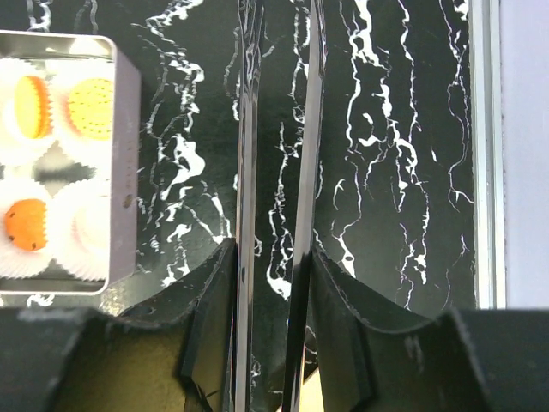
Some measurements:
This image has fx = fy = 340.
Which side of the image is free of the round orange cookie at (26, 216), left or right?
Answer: Right.
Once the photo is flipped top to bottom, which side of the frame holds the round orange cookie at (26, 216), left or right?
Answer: Left.
